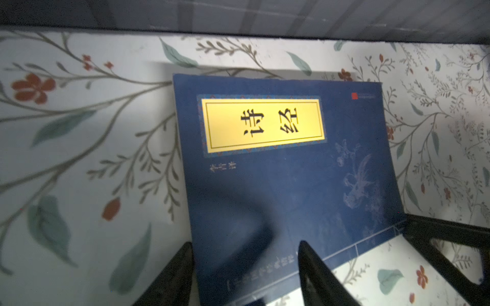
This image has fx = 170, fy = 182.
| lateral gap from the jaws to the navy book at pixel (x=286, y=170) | 2.8 centimetres to the right |
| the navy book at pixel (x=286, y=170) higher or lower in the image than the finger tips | higher |
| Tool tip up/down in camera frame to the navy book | up |
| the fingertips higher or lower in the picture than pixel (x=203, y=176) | lower |
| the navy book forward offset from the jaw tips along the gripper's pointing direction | 3.7 centimetres |
